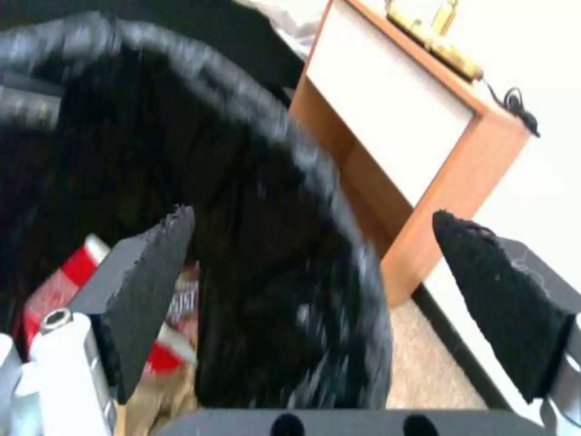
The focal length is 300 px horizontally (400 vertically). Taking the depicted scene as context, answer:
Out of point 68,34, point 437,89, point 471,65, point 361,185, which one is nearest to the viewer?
point 68,34

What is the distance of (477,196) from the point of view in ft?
2.224

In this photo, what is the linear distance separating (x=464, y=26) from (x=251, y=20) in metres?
0.560

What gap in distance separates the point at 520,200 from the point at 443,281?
235mm

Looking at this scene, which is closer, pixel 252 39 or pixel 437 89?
pixel 437 89

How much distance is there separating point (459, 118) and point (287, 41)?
0.438m

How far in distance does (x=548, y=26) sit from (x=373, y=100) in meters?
0.439

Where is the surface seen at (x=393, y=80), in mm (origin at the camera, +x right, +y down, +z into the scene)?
(189, -193, 551)

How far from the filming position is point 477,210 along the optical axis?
2.460 ft

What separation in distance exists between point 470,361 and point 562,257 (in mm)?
280

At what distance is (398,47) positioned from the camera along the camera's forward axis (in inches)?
21.35

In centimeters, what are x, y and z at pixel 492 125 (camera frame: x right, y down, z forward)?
(33.3, -11.6, 49.1)

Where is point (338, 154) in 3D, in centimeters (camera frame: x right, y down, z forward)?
(14.8, -15.4, 94.3)

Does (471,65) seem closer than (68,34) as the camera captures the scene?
No

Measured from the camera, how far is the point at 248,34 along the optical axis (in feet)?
2.322

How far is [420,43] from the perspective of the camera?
55.6 cm

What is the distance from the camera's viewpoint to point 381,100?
572mm

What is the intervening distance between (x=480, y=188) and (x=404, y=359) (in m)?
0.346

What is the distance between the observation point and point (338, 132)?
885 mm

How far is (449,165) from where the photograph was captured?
0.492 metres

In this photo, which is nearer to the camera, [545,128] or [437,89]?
[437,89]

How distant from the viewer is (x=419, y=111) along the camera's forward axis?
51.8cm

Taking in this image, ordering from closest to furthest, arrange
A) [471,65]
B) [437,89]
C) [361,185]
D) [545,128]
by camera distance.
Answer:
[437,89] < [471,65] < [545,128] < [361,185]
